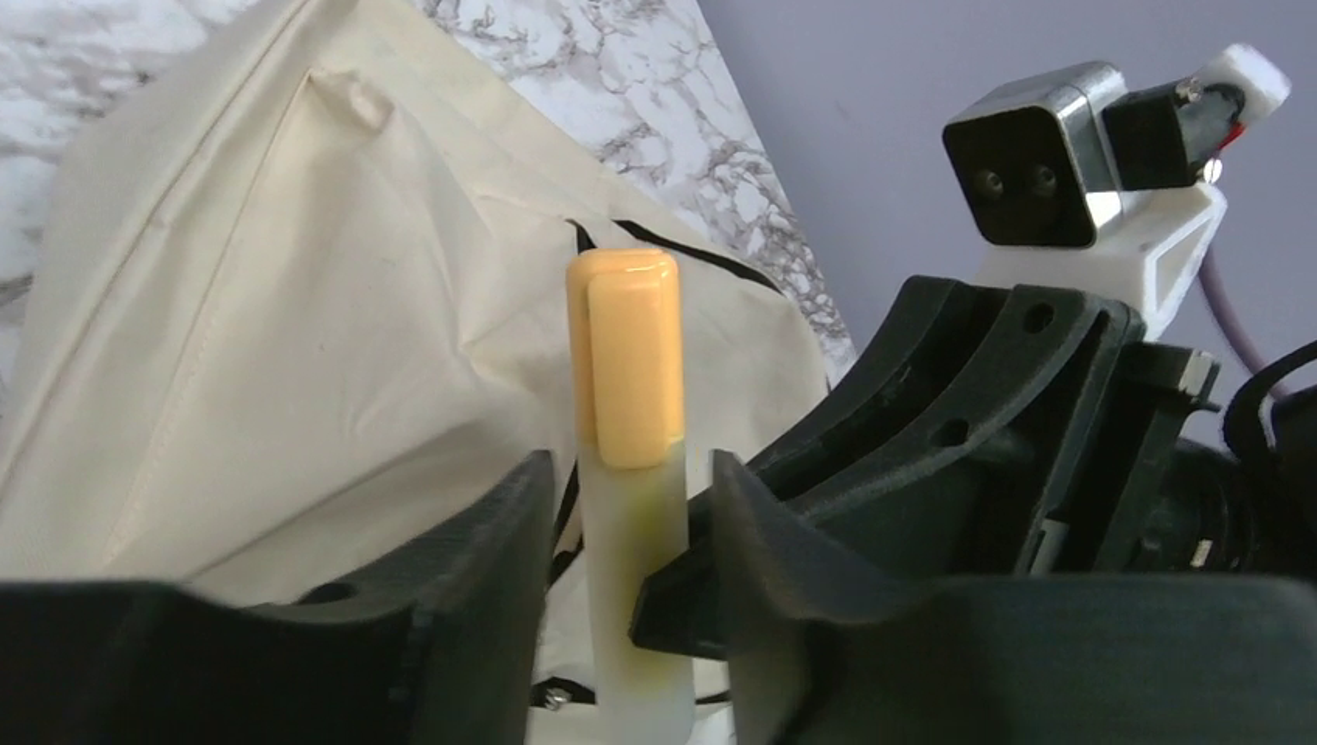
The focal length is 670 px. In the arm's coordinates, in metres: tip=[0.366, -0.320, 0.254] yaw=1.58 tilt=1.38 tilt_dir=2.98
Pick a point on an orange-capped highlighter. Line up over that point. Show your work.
Orange-capped highlighter: at (623, 286)
Spot straight below the gripper: (632, 464)
Gap right in the picture ≈ -0.020 m
Gap up in the picture ≈ 0.027 m
Picture right, in the arm's axes = (cos(yaw), sin(yaw)) = (cos(1.58), sin(1.58)) = (-0.009, 1.000)
Picture up, in the arm's axes = (-sin(yaw), cos(yaw)) = (-1.000, -0.009)
Move = gap right × picture right + gap up × picture up = -0.020 × (-0.009, 1.000) + 0.027 × (-1.000, -0.009) = (-0.027, -0.020) m
New position = tip + move = (0.366, -0.320) + (-0.027, -0.020) = (0.339, -0.340) m
Length of the move = √((-0.027)² + (-0.020)²) = 0.034 m
Lined up before the move (within 0.02 m)? 0.034 ≥ 0.02, so no
